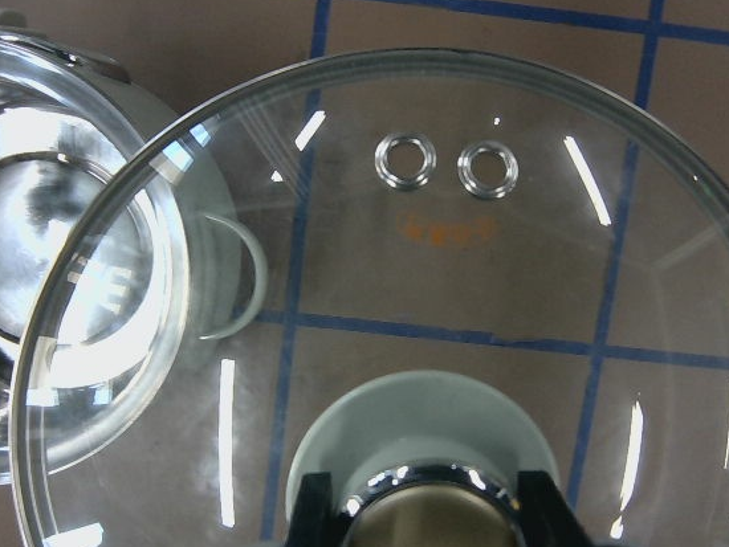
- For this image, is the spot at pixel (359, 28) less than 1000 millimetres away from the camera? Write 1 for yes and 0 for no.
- 1
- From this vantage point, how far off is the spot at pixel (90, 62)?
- 336 millimetres.
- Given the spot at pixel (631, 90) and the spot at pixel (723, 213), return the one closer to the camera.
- The spot at pixel (723, 213).
